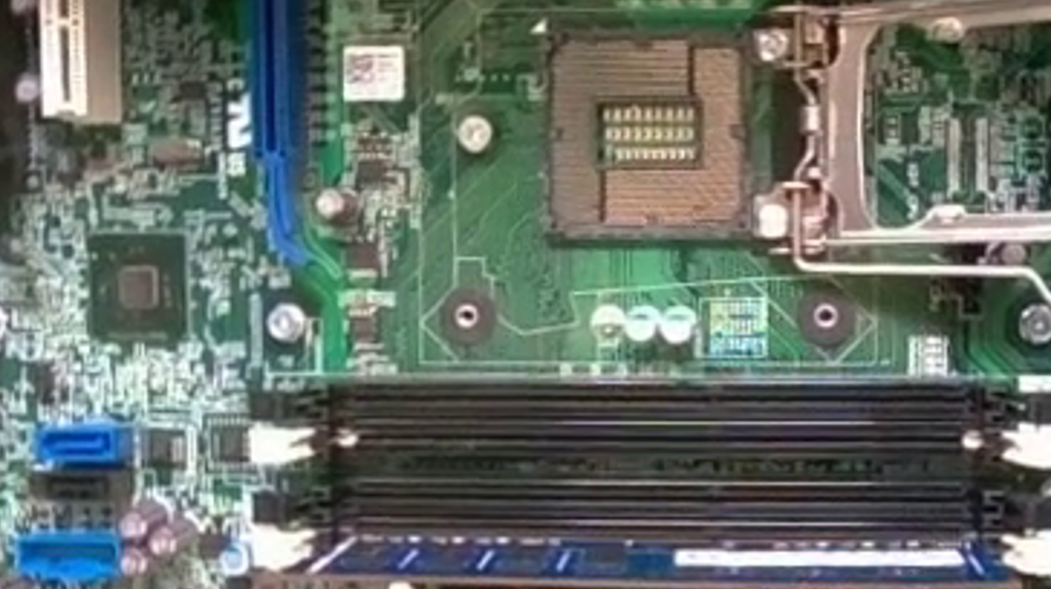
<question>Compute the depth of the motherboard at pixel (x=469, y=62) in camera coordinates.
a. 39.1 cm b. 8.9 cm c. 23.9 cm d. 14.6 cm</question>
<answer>c.</answer>
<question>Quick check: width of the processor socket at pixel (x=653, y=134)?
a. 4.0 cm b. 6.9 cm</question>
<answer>a.</answer>
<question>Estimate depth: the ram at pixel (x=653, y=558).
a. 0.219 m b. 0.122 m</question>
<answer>a.</answer>
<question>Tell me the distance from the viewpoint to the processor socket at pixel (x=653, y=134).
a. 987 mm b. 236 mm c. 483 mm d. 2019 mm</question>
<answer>b.</answer>
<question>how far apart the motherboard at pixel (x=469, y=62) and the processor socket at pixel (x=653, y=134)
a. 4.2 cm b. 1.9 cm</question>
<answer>a.</answer>
